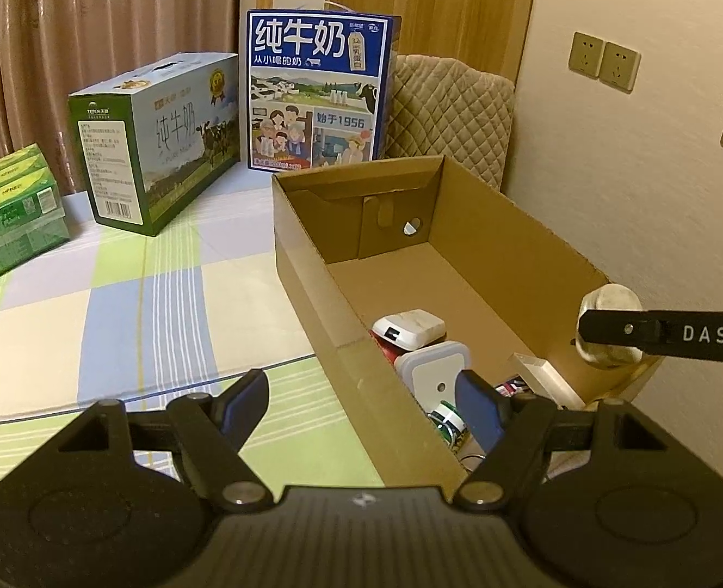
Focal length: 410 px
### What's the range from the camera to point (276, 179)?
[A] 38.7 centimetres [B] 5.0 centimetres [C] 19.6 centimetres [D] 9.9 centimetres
A

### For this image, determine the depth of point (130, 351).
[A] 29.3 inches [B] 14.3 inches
B

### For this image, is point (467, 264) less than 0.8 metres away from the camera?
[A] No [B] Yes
B

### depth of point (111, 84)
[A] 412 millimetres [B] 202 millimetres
A

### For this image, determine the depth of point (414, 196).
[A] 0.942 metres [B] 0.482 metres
B

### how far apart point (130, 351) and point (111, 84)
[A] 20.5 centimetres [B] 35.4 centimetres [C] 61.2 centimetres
B

